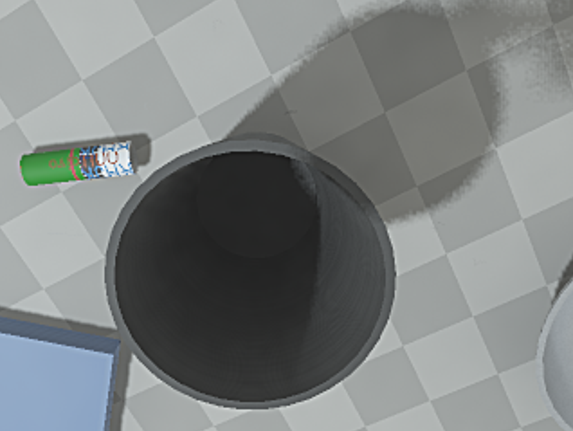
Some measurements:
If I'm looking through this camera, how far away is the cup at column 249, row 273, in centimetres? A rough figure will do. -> 27 cm
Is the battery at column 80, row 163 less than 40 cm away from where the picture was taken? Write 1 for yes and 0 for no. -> 1
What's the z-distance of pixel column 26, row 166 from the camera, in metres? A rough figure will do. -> 0.26 m
